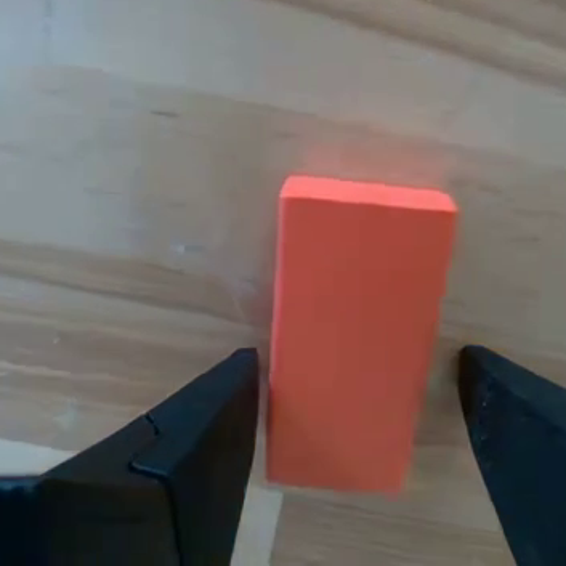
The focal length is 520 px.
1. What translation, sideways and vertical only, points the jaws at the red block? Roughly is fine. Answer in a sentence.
Shift it 4 millimetres left and 14 millimetres up.
